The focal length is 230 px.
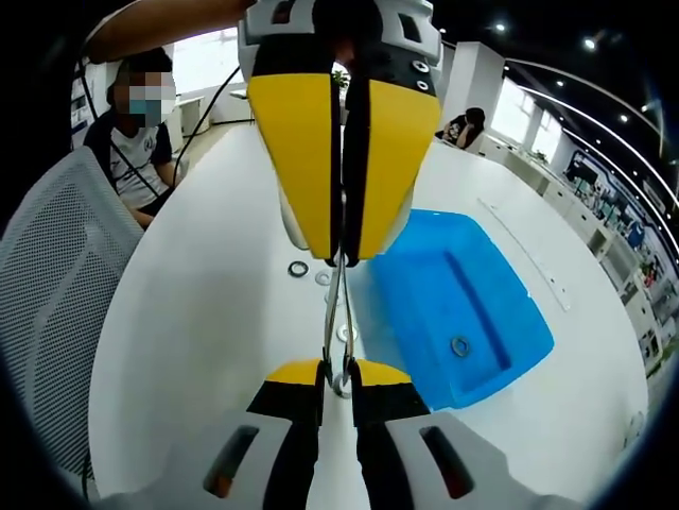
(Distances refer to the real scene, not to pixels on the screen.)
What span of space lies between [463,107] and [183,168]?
4.190 metres

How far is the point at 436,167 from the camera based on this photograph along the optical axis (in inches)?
19.16

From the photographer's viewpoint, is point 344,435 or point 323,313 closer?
point 344,435

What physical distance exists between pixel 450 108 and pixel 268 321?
15.047 ft

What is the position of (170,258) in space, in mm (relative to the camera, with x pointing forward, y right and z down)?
(183, -178, -1)

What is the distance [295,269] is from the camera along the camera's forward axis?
200mm

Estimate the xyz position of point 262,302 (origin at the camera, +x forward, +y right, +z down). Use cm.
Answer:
(17.0, -6.4, 3.4)

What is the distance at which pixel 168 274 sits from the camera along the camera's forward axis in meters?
0.169

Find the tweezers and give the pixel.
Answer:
[330,309]

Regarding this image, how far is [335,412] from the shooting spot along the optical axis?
0.119 meters

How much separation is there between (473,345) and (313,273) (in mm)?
158

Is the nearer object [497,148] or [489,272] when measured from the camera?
[489,272]

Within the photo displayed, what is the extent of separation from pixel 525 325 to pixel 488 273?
66 millimetres

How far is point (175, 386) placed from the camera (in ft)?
0.346

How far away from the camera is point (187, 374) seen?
0.115 meters

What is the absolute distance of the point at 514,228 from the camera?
341mm

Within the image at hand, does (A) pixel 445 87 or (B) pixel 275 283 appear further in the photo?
(A) pixel 445 87

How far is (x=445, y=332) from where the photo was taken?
6.64 inches
